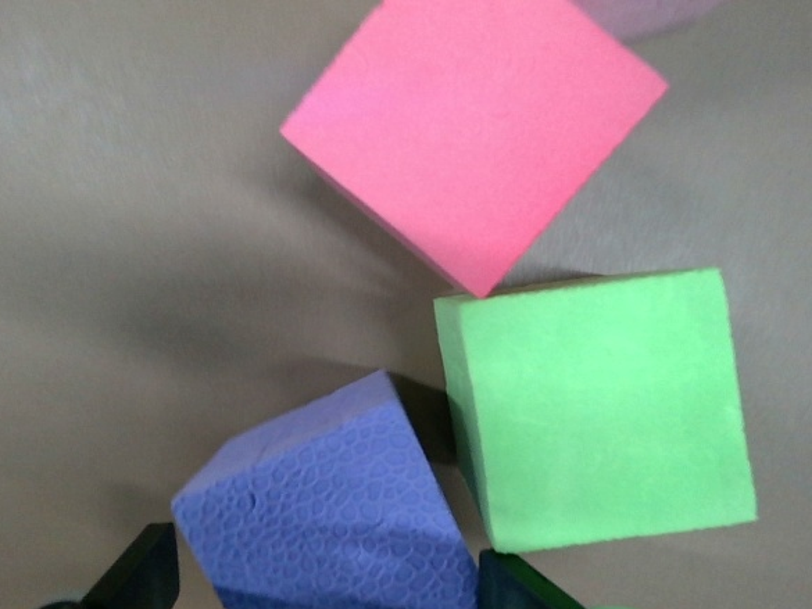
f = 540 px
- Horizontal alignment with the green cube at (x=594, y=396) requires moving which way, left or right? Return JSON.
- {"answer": "right"}
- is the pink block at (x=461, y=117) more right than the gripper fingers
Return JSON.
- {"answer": true}
